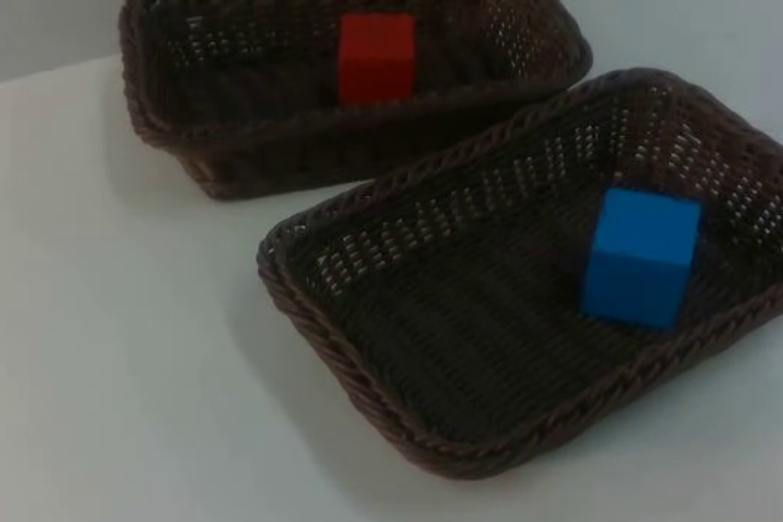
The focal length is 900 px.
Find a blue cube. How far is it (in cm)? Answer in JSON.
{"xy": [646, 236], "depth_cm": 47.2}
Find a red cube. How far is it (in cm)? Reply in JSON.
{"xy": [376, 43], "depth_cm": 59.0}
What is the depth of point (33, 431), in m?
0.491
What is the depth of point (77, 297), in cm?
55.4
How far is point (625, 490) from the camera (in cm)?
44.9
